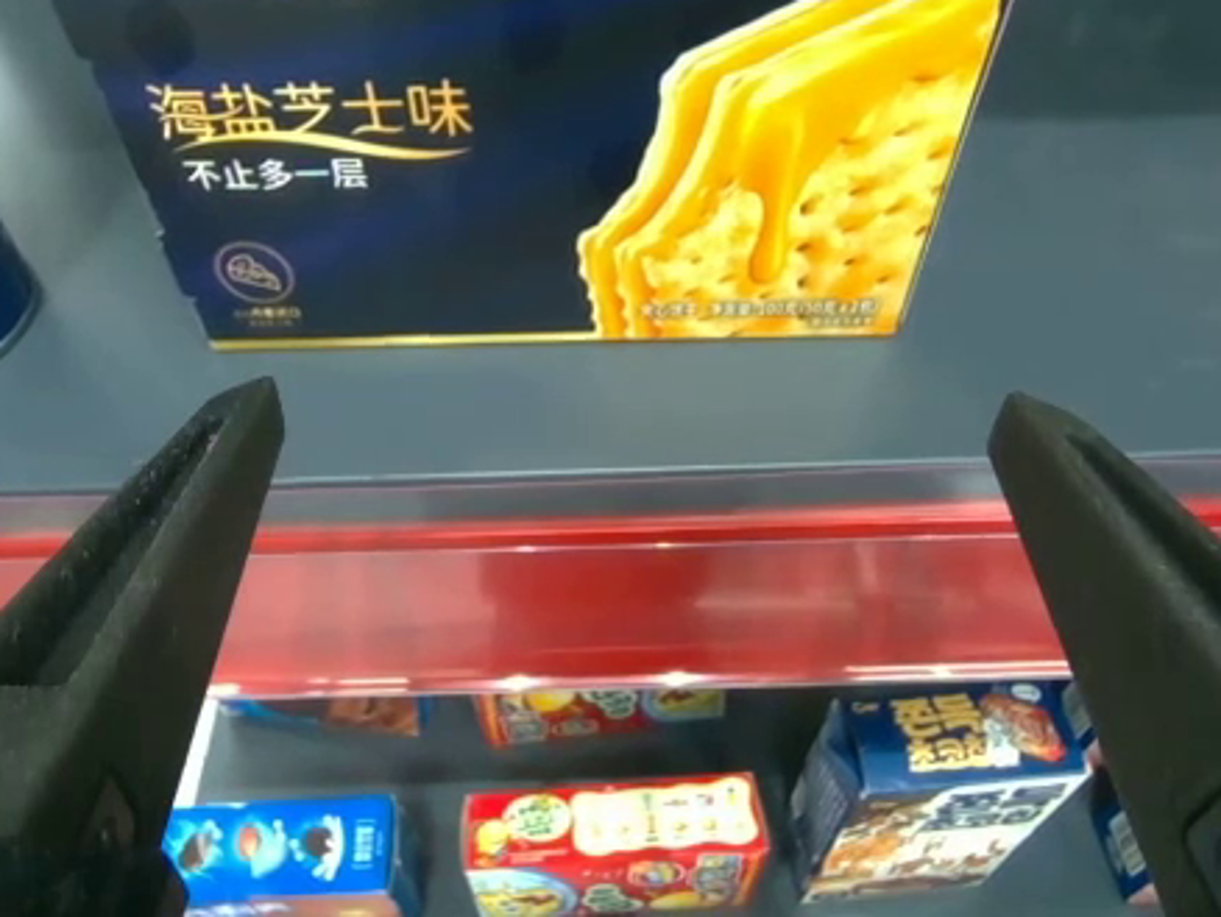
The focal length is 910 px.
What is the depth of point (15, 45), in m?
0.297
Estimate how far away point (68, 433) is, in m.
0.194
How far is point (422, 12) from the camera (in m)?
0.149
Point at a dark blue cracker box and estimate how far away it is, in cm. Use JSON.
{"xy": [943, 765], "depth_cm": 38.2}
